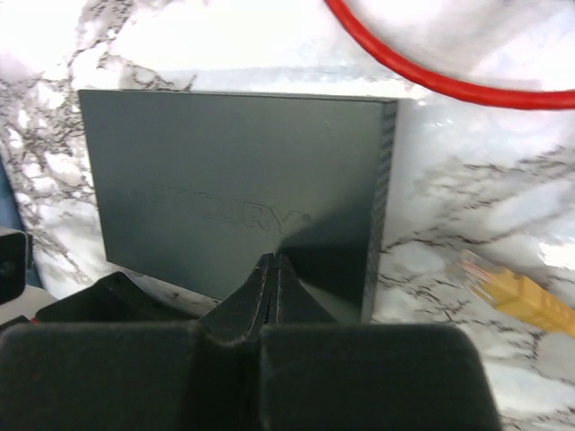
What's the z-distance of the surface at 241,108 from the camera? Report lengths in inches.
5.4 in
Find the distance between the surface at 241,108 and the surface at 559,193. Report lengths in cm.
11.7 cm
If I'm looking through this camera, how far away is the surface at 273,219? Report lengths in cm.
14.7 cm
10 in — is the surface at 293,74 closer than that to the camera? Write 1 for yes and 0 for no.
1
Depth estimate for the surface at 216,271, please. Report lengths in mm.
172 mm
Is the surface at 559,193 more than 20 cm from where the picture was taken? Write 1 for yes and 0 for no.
0
